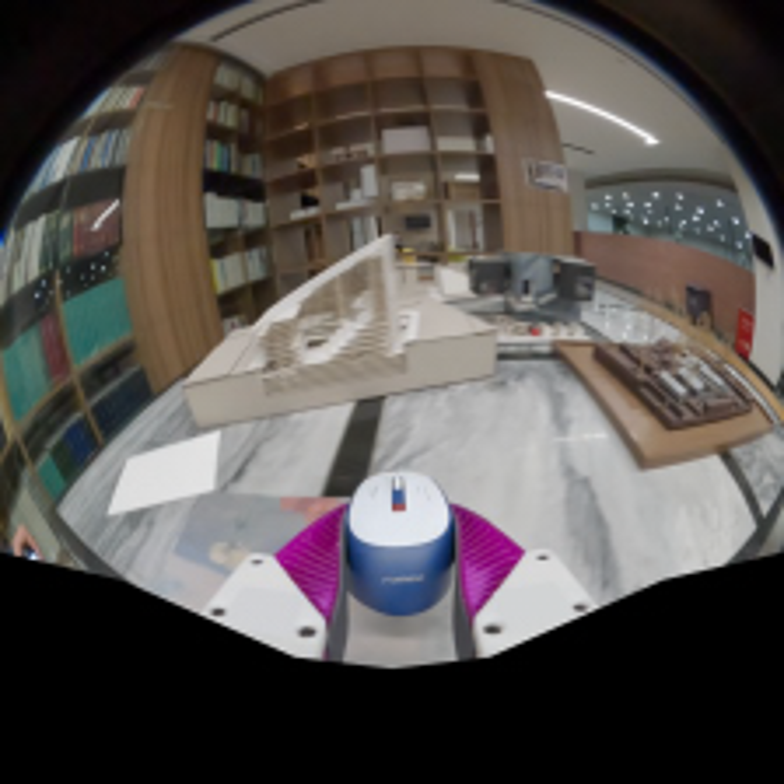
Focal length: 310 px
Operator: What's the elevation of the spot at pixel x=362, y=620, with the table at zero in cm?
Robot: 0.0
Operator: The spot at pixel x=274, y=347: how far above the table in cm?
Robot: 11.2
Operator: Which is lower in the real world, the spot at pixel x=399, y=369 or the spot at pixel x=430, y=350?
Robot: spot at pixel x=399, y=369
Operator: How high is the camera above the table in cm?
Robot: 23.9
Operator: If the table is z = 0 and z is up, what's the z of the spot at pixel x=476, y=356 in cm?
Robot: 4.4
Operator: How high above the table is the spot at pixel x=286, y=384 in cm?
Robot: 5.0
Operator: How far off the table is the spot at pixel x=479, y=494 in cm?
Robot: 0.0
